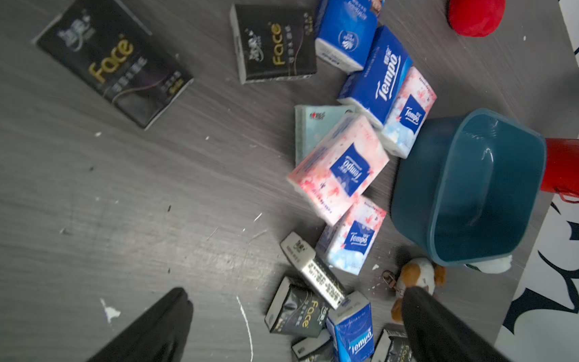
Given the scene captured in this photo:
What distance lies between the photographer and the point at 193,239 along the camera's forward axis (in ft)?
0.63

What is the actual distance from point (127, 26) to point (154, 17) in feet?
0.10

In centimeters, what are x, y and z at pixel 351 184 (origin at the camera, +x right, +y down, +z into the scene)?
(4.9, 0.3, 18.0)

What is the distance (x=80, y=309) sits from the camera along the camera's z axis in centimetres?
16.7

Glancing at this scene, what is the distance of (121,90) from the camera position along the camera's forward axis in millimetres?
135

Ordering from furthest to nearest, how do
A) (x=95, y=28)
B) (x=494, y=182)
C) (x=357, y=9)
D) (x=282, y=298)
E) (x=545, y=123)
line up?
(x=545, y=123) > (x=494, y=182) > (x=282, y=298) > (x=357, y=9) > (x=95, y=28)

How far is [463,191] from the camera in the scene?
1.147ft

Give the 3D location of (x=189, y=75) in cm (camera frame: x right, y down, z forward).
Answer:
(-6.6, -6.6, 14.9)

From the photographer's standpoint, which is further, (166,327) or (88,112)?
(88,112)

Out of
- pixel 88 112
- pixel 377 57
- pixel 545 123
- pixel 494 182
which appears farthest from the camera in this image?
pixel 545 123

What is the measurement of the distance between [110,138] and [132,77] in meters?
0.05

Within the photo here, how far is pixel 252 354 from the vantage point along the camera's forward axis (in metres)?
0.24

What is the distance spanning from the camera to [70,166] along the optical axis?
0.15 metres

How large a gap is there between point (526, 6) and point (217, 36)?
483mm

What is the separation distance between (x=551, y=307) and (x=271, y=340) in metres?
0.70

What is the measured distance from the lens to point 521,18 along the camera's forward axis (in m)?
0.34

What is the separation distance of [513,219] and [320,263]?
1.104ft

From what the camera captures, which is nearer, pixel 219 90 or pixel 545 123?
pixel 219 90

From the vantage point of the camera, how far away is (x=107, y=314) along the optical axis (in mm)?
175

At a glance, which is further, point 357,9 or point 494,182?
point 494,182

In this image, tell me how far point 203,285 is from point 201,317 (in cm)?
3.0

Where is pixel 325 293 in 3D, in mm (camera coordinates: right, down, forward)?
(33, 93, 206)

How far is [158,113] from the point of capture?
0.482 feet
